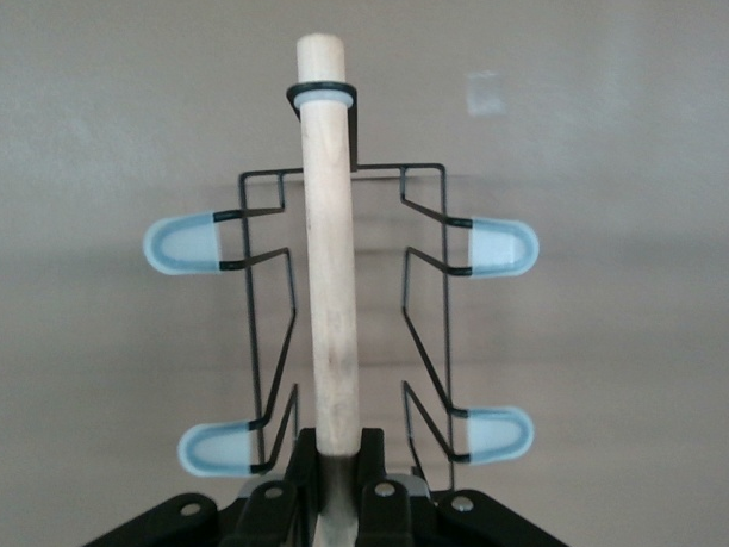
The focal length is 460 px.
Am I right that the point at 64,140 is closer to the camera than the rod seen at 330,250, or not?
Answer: No.
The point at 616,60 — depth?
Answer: ~32.7 cm.
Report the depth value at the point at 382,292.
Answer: ~36.0 cm.
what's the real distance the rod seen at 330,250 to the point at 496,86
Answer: ~26.0 cm.
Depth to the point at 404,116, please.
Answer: ~33.7 cm.
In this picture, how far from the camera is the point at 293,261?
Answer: ~35.8 cm.
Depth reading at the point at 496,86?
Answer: ~33.2 cm.
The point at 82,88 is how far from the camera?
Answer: ~33.9 cm.
